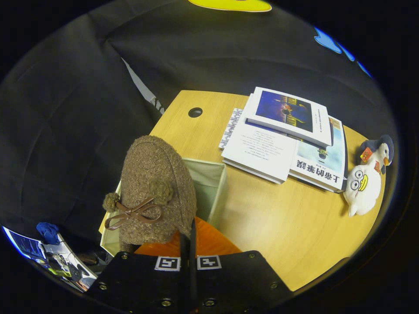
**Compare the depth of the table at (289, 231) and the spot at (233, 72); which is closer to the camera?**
the table at (289, 231)

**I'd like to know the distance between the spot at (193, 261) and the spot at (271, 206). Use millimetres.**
309 millimetres

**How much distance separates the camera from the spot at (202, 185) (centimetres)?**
35.7 centimetres

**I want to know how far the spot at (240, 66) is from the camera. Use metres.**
0.401 metres

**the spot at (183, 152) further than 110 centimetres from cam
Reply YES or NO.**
NO

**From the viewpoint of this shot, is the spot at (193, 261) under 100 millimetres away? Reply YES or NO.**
YES

